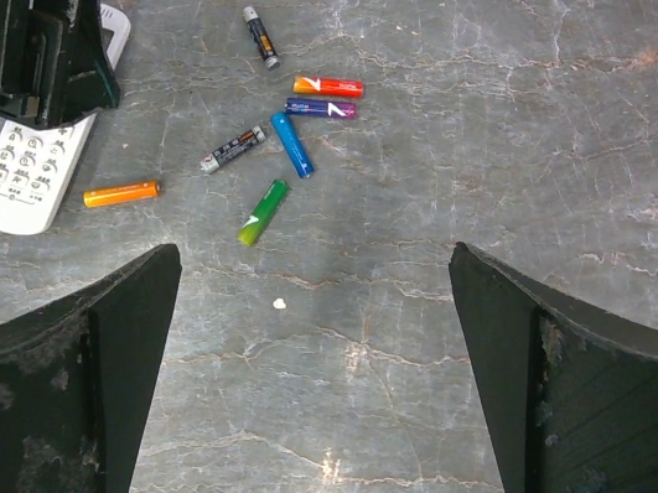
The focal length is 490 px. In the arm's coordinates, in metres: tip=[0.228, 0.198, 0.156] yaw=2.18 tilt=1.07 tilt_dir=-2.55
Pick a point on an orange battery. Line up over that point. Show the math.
Orange battery: pixel (141, 190)
Going straight down, the gripper lands at: (309, 271)
Error right in the image ≈ -0.098 m
Error up in the image ≈ 0.048 m
Image right, in the arm's axes = (cos(yaw), sin(yaw)) = (cos(2.18), sin(2.18)) = (-0.572, 0.820)
Image up, in the arm's axes = (-sin(yaw), cos(yaw)) = (-0.820, -0.572)
Move = error right * image right + error up * image up = -0.098 * (-0.572, 0.820) + 0.048 * (-0.820, -0.572) = (0.017, -0.108) m
New position = tip + move = (0.228, 0.198) + (0.017, -0.108) = (0.245, 0.090) m
Distance to move = sqrt(0.017^2 + (-0.108)^2) = 0.109 m
Lined up already (within 0.02 m)? 0.109 >= 0.02, so no
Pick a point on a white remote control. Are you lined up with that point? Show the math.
White remote control: pixel (26, 177)
Going straight down, the gripper lands at: (309, 271)
Error right in the image ≈ -0.160 m
Error up in the image ≈ 0.053 m
Image right, in the arm's axes = (cos(yaw), sin(yaw)) = (cos(2.18), sin(2.18)) = (-0.572, 0.820)
Image up, in the arm's axes = (-sin(yaw), cos(yaw)) = (-0.820, -0.572)
Move = error right * image right + error up * image up = -0.160 * (-0.572, 0.820) + 0.053 * (-0.820, -0.572) = (0.048, -0.162) m
New position = tip + move = (0.228, 0.198) + (0.048, -0.162) = (0.276, 0.036) m
Distance to move = sqrt(0.048^2 + (-0.162)^2) = 0.169 m
Lined up (within 0.02 m)? 0.169 >= 0.02, so no
